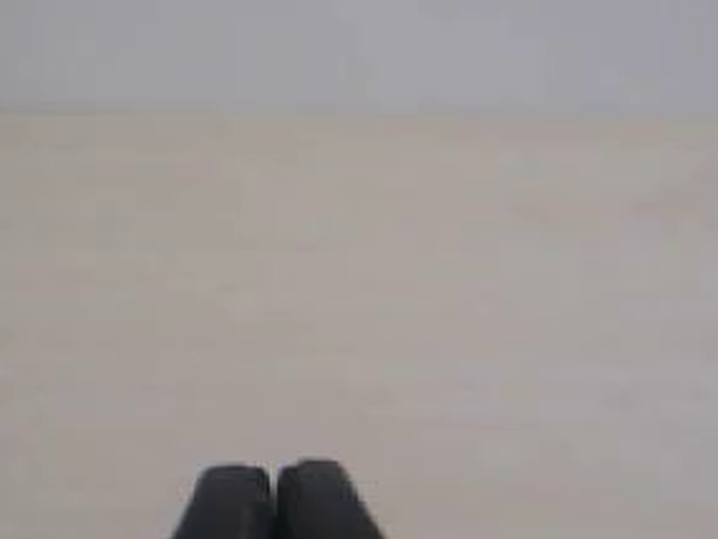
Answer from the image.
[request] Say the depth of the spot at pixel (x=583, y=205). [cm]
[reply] Maybe 65.6 cm.
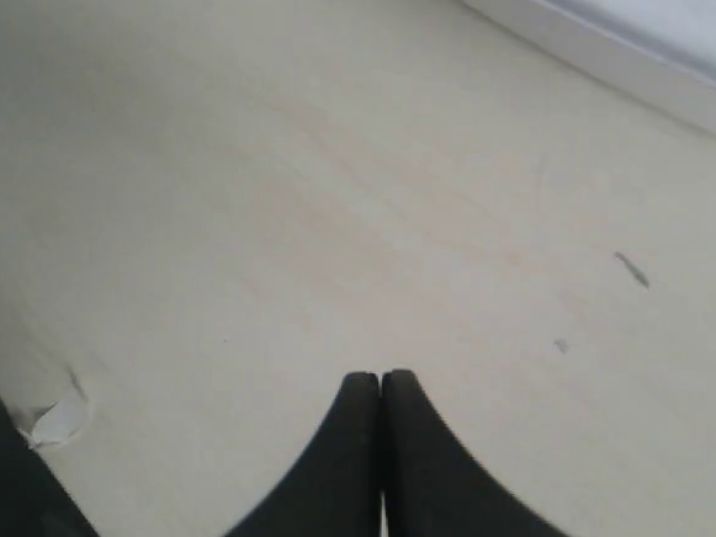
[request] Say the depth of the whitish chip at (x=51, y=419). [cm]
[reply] Maybe 31.1 cm.
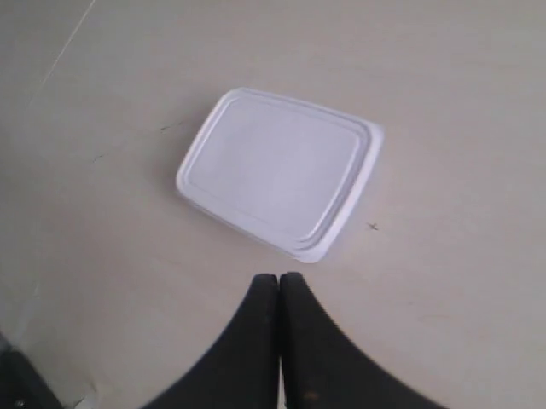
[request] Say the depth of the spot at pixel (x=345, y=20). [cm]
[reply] Maybe 49.9 cm.
